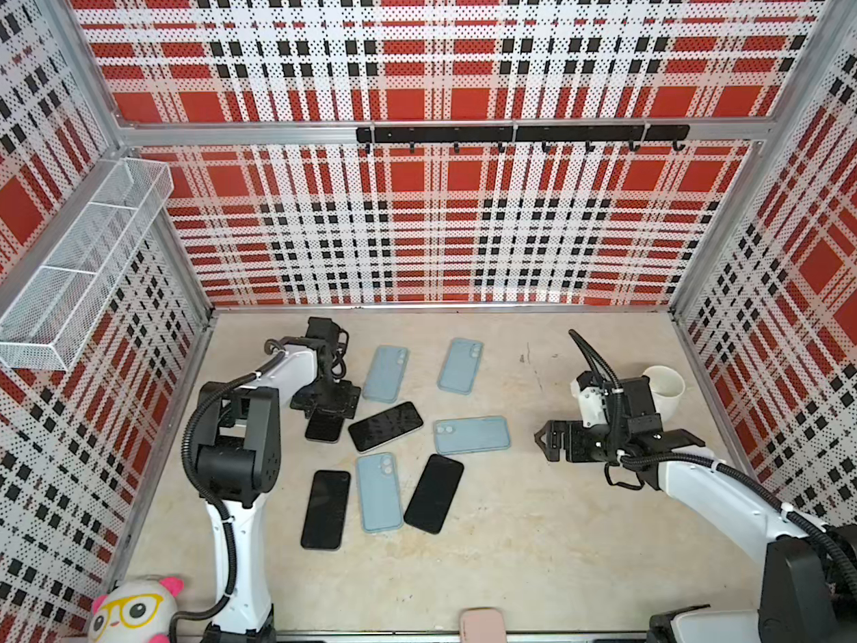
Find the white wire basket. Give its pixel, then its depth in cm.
(136, 208), 80.7 cm
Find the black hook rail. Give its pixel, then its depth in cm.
(636, 135), 89.6 cm
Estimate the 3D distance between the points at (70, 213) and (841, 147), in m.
1.220
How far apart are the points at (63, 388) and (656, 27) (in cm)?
110.2
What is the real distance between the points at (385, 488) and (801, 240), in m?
0.863
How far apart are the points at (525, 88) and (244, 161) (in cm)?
54.2
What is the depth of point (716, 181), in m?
1.011
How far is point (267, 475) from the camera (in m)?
0.594
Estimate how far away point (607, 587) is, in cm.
82.6
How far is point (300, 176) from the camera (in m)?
1.002
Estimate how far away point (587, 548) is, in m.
0.865
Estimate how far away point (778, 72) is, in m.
0.853
